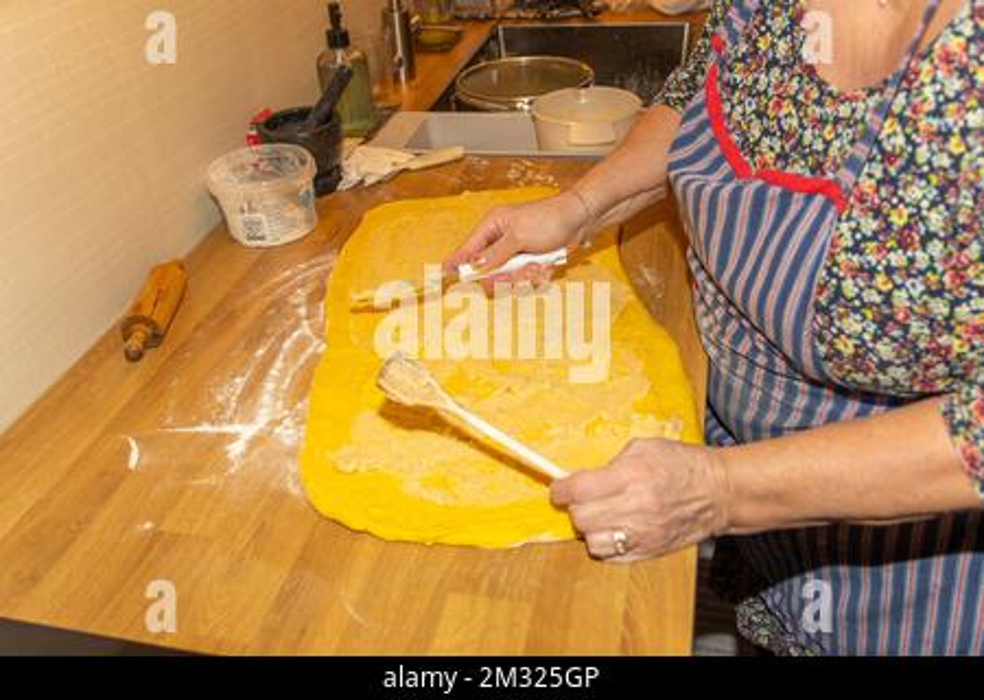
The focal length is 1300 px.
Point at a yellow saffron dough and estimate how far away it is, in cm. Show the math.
Location: (512, 394)
Endpoints: (307, 429), (678, 359)
Size in the image = sqrt((678 - 307)^2 + (429 - 359)^2) = 378 px
Actual size: about 38.8 cm
Distance from the camera = focal length * actual size / size in the image = 1300 * 38.8 / 378 = 133.4 cm
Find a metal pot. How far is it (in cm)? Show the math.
Location: (519, 82)
Endpoints: (455, 95), (593, 71)
Size in the image = sqrt((593 - 455)^2 + (95 - 71)^2) = 140 px
Actual size: about 22.6 cm
Distance from the camera = focal length * actual size / size in the image = 1300 * 22.6 / 140 = 209.9 cm
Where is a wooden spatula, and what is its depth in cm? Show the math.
Location: (434, 397)
Endpoints: (383, 366), (565, 477)
Size in the image = sqrt((565 - 383)^2 + (477 - 366)^2) = 213 px
Actual size: about 20.7 cm
Distance from the camera = focal length * actual size / size in the image = 1300 * 20.7 / 213 = 126.3 cm
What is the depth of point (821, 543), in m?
1.32
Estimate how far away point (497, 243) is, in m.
1.49
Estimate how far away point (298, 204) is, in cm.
161.8
